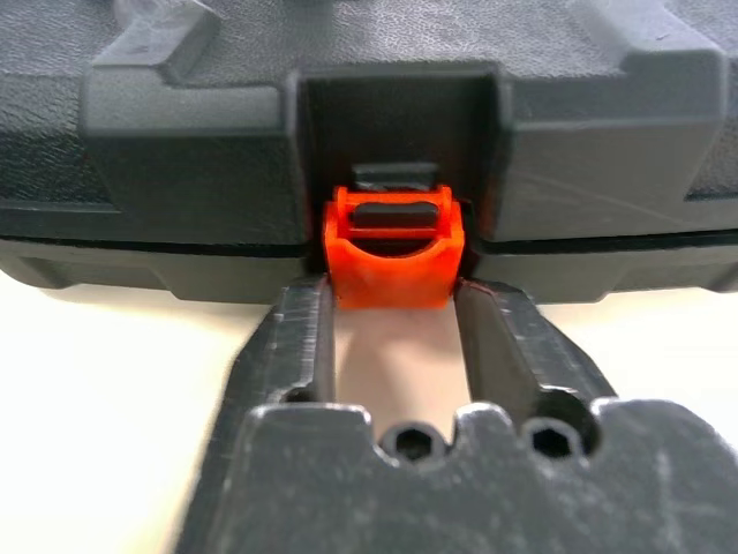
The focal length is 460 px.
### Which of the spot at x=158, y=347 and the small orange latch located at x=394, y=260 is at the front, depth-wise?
small orange latch located at x=394, y=260

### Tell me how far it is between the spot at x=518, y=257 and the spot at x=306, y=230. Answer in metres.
0.042

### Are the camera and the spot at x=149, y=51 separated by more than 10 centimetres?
no

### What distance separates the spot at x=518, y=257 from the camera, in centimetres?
9.0

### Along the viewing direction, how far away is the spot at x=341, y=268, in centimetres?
9.3

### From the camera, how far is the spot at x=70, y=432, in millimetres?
109

